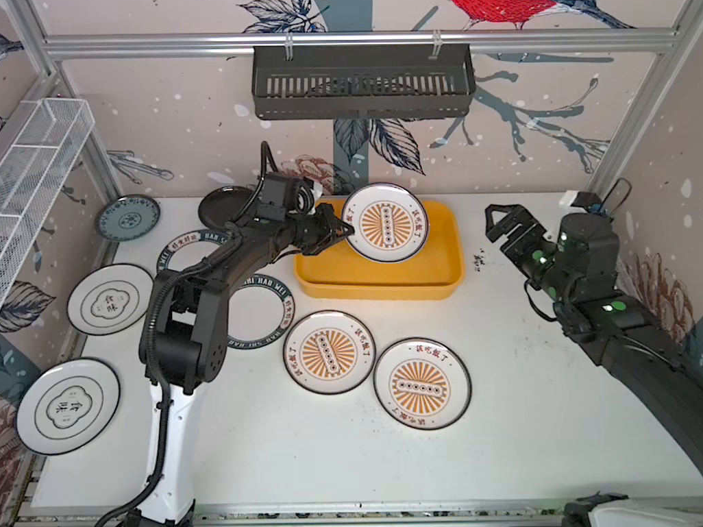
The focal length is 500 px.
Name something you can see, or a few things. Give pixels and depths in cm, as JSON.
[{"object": "small teal patterned plate", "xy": [130, 216], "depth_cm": 120.3}, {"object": "horizontal aluminium rail", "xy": [286, 39], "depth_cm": 91.5}, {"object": "black hanging basket", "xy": [310, 86], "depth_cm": 107.1}]
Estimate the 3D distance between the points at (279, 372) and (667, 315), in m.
0.78
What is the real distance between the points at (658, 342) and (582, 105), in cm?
69.9
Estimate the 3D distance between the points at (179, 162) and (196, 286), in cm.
64.6
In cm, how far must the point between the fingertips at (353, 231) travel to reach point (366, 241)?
3.4
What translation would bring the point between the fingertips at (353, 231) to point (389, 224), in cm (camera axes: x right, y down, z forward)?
7.5, -1.6, 1.6
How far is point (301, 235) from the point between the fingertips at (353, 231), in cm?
14.5
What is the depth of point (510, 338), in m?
0.97
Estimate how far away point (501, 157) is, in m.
1.19
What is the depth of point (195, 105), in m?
1.08
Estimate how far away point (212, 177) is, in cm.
122.3
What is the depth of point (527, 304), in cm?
70.6
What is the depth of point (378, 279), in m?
0.99
